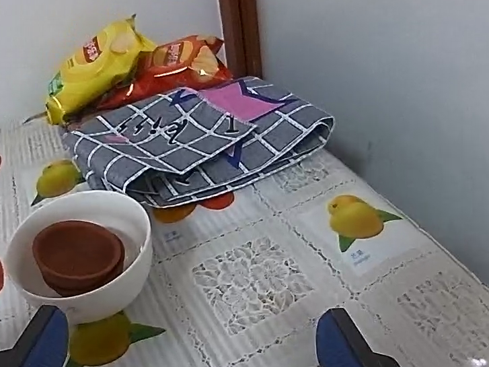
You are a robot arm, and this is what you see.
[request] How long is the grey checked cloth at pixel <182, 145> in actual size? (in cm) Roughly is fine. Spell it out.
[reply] Twenty-seven centimetres
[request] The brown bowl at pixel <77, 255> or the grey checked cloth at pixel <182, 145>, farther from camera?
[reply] The grey checked cloth
